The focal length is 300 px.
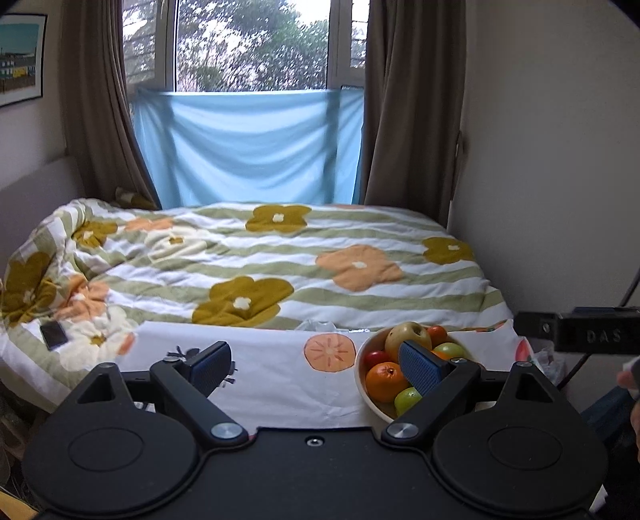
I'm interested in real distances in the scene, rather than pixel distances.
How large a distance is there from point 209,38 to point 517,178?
1654 mm

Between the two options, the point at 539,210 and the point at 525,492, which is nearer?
the point at 525,492

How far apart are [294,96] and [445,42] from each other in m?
0.860

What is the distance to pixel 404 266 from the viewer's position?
3.353ft

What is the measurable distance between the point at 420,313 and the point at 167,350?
0.654 m

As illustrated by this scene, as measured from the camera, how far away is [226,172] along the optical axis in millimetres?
1567

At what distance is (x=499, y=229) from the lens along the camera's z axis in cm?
107.9

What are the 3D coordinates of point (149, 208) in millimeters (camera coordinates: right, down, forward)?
(-967, -407, 1517)

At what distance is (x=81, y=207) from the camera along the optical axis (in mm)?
1021

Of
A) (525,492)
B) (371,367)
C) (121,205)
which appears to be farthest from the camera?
(121,205)

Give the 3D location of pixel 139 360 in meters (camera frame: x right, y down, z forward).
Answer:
(-0.287, 0.134, 0.412)

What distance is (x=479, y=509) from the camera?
0.036 m

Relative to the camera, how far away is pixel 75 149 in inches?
46.72

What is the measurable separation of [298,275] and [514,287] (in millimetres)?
851

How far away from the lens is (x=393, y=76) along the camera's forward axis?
3.743ft

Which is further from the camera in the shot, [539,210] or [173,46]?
[173,46]

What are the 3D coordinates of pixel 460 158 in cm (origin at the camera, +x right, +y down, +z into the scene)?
(74.8, -61.5, 131.9)

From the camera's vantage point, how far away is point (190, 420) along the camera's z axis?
0.065 meters

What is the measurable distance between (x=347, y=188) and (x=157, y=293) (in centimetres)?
122.0

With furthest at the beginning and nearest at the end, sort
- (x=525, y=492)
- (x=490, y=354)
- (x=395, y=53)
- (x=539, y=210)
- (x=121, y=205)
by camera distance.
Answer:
(x=121, y=205), (x=395, y=53), (x=539, y=210), (x=490, y=354), (x=525, y=492)

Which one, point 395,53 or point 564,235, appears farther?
point 395,53

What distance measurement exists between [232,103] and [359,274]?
3.832ft

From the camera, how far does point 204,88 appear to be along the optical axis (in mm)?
1304
